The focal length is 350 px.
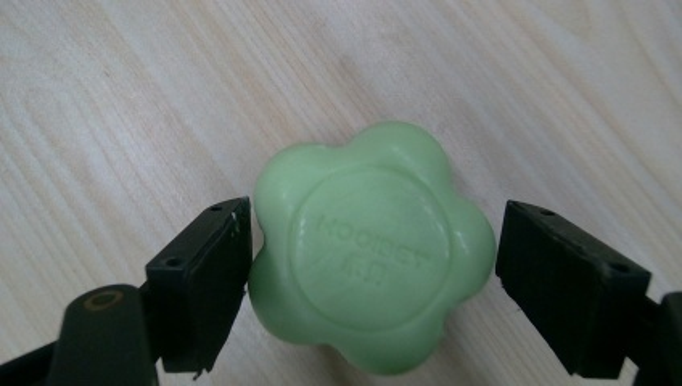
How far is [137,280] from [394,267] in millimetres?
87

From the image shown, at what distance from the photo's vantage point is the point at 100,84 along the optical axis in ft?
0.382

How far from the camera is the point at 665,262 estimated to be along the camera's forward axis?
0.393 ft

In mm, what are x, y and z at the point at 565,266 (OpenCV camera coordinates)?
(45, 15, 70)

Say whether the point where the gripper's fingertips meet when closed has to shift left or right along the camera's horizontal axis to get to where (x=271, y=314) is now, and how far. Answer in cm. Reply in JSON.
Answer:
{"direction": "left", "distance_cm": 2.6}

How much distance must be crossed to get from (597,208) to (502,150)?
0.127 feet

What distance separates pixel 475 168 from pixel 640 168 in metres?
0.058

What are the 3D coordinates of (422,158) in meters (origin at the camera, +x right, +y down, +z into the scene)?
(0.020, -0.009, 0.087)

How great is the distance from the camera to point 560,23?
4.75 inches

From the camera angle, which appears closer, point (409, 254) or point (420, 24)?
point (409, 254)

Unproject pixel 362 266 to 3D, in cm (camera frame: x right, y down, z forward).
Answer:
(0.5, 1.7, 8.3)

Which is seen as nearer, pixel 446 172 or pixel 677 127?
pixel 446 172

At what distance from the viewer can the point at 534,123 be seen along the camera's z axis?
0.120 m

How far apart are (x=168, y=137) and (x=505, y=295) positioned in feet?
0.413

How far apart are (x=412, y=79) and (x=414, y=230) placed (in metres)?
0.060

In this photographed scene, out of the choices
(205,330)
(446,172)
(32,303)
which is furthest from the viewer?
(32,303)

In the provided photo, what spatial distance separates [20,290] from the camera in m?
0.114

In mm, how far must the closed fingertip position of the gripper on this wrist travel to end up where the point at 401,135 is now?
32

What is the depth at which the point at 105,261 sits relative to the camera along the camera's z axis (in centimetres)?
11.5

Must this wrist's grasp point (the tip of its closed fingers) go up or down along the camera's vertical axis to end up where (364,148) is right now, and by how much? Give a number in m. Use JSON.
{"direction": "up", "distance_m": 0.018}

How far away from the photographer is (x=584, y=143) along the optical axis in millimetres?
120

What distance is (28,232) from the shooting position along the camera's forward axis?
114 mm

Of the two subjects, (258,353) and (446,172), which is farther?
(258,353)

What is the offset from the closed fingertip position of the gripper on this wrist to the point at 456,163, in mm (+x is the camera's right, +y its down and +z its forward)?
(30, -17, 6)

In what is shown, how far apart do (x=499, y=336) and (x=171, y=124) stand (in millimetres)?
132

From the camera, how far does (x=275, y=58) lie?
11.8 cm

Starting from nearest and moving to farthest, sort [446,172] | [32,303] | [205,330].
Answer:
[205,330], [446,172], [32,303]
